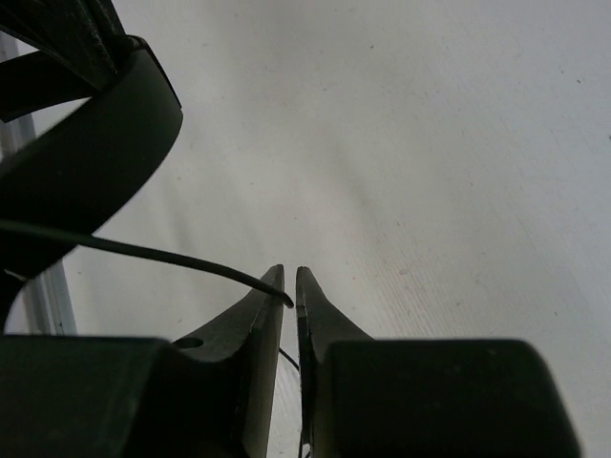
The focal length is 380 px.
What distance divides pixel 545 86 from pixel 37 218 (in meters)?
0.37

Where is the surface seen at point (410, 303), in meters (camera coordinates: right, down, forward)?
(0.082, 0.054, 0.292)

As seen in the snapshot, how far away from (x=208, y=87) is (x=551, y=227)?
327 mm

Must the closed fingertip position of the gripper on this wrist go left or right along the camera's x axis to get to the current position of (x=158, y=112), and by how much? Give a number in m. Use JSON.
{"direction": "left", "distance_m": 0.039}

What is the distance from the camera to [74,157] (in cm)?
9.0

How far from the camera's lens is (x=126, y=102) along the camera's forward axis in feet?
0.33

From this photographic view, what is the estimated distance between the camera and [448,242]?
29.7cm

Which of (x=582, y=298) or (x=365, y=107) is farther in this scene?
(x=365, y=107)

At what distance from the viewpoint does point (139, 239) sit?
1.123 ft

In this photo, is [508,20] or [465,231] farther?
[508,20]

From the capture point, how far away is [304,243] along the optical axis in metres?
0.32

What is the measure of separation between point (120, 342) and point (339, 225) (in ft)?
0.93

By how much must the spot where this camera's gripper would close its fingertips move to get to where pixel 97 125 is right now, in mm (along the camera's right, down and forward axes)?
(-46, -44, -56)

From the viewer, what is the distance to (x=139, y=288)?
332 millimetres

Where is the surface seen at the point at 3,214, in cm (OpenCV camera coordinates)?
(-6.7, -0.5, 8.2)

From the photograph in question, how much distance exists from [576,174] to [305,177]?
216mm

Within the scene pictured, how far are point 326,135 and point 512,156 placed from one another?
6.13 inches

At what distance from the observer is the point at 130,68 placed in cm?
10.6

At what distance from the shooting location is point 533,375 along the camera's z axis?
0.03 m

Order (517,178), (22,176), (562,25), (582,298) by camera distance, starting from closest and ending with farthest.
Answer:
(22,176)
(582,298)
(517,178)
(562,25)

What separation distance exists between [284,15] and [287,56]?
48 mm

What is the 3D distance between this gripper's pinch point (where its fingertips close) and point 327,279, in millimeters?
160

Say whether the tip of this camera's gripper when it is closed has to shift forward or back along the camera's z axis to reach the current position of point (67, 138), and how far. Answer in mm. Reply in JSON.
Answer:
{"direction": "back", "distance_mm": 62}

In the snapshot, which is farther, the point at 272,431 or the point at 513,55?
the point at 513,55

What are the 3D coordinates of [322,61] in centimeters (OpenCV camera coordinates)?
(1.5, -16.3, 35.1)

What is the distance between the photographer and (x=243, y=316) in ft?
0.31

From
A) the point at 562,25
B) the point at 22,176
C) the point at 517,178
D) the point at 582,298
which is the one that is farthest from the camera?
the point at 562,25
